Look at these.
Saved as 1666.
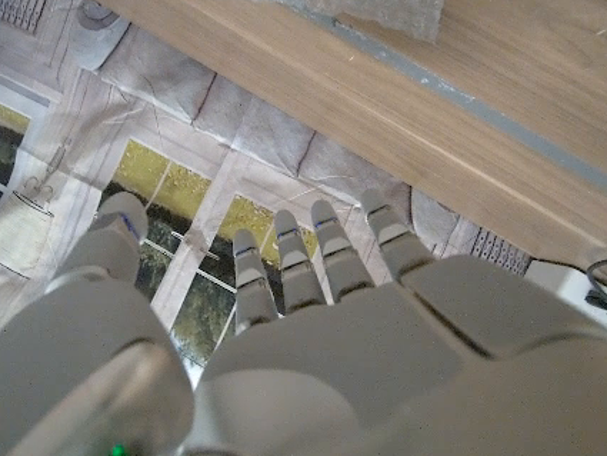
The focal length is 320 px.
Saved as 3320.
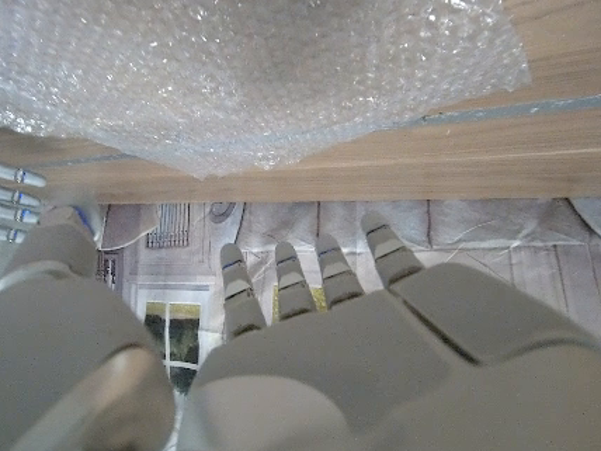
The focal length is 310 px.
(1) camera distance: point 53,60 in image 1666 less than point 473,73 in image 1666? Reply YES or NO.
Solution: NO
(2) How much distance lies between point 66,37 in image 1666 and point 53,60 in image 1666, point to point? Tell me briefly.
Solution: About 42 mm apart.
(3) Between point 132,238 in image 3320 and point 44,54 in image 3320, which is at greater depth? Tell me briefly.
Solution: Point 132,238 in image 3320 sits farther back.
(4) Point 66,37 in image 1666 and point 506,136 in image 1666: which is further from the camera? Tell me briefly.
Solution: Point 66,37 in image 1666 is further.
